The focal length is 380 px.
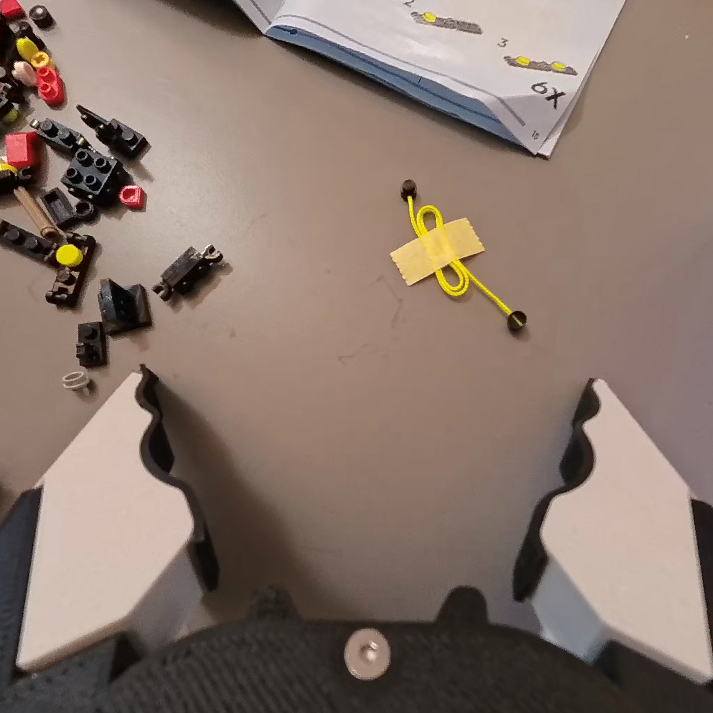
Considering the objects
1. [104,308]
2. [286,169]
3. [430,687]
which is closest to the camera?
[430,687]

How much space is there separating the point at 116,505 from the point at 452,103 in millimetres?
180

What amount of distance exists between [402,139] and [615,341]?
0.387 feet

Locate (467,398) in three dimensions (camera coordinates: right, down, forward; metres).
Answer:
(0.041, 0.016, 0.139)

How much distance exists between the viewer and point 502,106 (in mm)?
158

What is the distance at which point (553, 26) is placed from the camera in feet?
0.582

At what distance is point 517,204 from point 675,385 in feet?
0.301

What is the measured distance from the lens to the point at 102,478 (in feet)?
0.264

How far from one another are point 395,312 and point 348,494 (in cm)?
6.9

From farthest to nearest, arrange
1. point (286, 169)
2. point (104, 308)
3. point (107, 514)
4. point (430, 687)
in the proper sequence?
point (286, 169) → point (104, 308) → point (107, 514) → point (430, 687)

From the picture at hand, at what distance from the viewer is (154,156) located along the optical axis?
168mm

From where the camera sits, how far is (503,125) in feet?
0.523

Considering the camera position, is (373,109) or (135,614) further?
(373,109)

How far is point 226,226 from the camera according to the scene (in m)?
0.159

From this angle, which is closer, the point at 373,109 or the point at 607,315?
the point at 607,315

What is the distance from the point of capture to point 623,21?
18.1 centimetres

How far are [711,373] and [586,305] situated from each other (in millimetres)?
51

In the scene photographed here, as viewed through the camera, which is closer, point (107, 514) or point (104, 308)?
point (107, 514)

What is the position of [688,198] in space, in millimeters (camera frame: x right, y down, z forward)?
(136, -63, 157)

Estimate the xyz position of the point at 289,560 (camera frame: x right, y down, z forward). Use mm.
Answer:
(-23, 70, 125)

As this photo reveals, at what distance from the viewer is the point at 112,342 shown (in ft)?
0.485

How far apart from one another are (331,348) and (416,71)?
11.6cm

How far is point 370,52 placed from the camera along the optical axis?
0.167 meters
